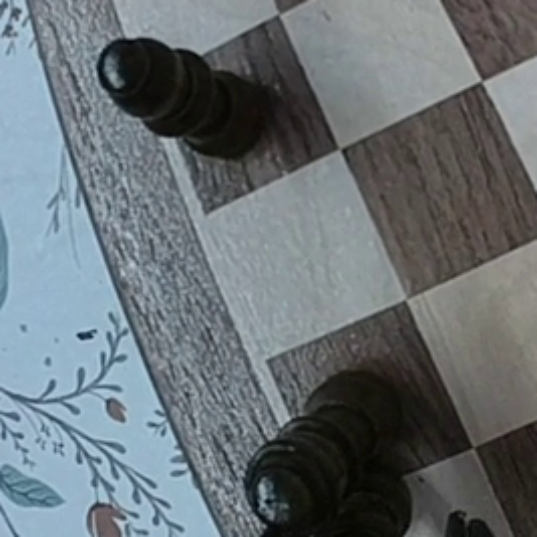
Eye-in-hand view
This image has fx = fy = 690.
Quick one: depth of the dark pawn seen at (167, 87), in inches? Approx. 3.8 in
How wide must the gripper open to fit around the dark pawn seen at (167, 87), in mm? Approx. 14 mm
